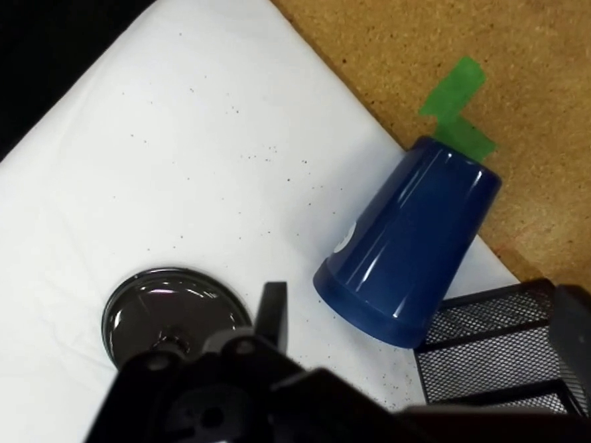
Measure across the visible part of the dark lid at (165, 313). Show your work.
Physical size ~ 11.0 cm
Opposite edges: (101, 323), (243, 303)
Size in the image = sqrt((243 - 101)**2 + (323 - 303)**2) = 143 px
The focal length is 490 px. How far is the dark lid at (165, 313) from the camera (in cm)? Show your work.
Depth = focal length * physical size / size in the image = 490 * 11.0 / 143 = 37.7 cm
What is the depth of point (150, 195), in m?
0.353
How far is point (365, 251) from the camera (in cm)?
29.4
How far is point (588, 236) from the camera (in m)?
0.359
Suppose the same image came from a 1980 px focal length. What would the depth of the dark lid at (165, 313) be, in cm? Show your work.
Depth = focal length * physical size / size in the image = 1980 * 11.0 / 143 = 152.3 cm
